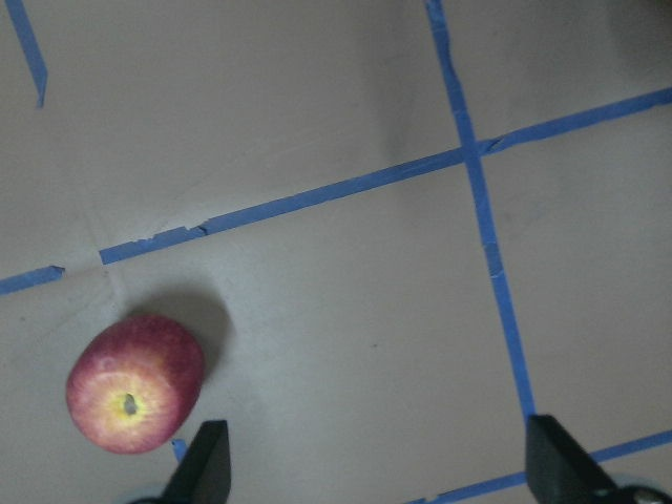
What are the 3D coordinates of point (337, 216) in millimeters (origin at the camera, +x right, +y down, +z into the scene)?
(0, -23, 315)

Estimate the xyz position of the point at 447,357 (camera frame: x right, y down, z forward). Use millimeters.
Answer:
(75, 73, 337)

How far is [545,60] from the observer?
0.987ft

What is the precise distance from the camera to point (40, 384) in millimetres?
333

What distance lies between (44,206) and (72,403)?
0.126m

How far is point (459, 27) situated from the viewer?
296 millimetres

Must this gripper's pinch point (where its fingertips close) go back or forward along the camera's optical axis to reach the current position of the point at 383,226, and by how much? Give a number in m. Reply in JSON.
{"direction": "forward", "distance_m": 0.157}

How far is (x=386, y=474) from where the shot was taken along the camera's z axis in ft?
1.158

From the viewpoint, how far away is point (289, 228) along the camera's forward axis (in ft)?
1.037

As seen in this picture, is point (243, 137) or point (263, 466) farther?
point (263, 466)

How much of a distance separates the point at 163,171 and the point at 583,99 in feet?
0.878

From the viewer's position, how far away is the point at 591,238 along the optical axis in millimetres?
324

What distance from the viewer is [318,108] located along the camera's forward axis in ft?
0.991

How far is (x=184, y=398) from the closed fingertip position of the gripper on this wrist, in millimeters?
159

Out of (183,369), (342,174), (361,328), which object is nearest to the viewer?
(183,369)

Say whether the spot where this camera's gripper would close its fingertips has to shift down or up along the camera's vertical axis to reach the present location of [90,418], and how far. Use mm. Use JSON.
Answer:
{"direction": "down", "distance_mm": 34}

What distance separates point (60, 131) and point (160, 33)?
0.087 m

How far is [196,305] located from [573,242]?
254mm

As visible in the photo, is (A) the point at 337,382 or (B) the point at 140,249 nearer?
(B) the point at 140,249

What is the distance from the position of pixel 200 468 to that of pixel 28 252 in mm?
264

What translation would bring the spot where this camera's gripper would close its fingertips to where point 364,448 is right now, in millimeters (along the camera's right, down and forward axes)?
(7, 83, 188)

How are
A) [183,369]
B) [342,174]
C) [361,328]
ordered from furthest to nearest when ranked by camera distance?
1. [361,328]
2. [342,174]
3. [183,369]

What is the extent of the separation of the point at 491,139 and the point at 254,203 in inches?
6.14

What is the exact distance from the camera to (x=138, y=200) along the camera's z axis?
310mm

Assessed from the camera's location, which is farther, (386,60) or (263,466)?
(263,466)

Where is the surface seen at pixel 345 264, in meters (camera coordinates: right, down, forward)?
(0.005, 0.008, 0.322)

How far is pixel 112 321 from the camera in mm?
326
